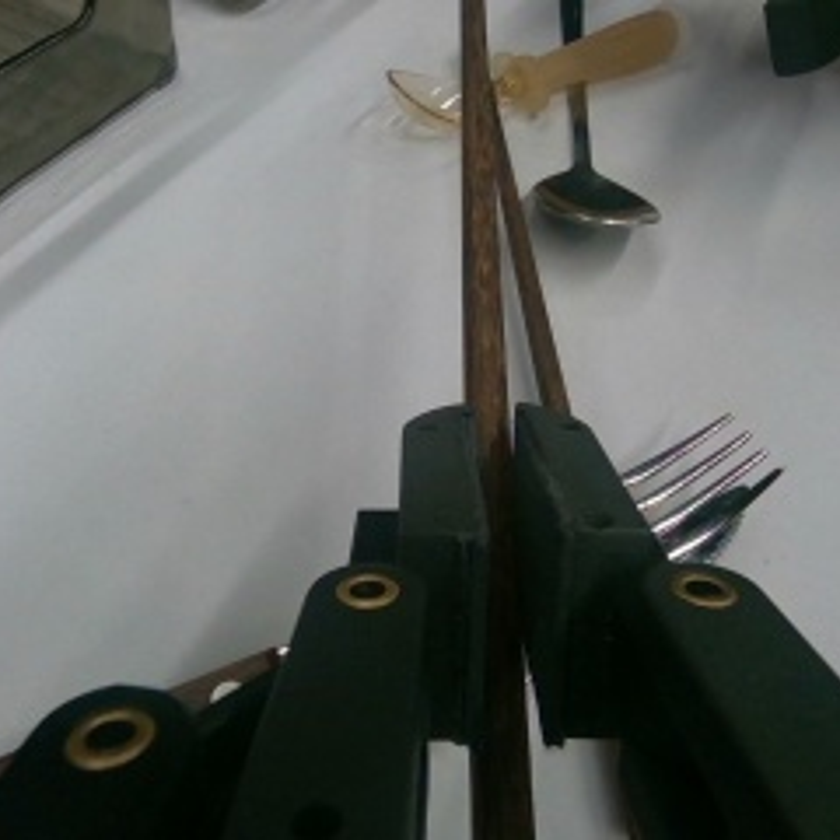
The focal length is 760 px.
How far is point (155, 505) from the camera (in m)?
0.157
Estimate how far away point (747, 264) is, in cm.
22.5
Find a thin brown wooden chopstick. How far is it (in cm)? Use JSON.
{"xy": [505, 757], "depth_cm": 7.9}
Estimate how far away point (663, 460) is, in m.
0.178
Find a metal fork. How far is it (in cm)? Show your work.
Location: (694, 526)
Opposite edges: (681, 442), (734, 528)
Size in the image = sqrt((734 - 681)**2 + (528 - 442)**2) = 101 px
Real size ~ 2.3 cm
Depth = focal length * real size / size in the image = 760 * 2.3 / 101 = 17.3 cm
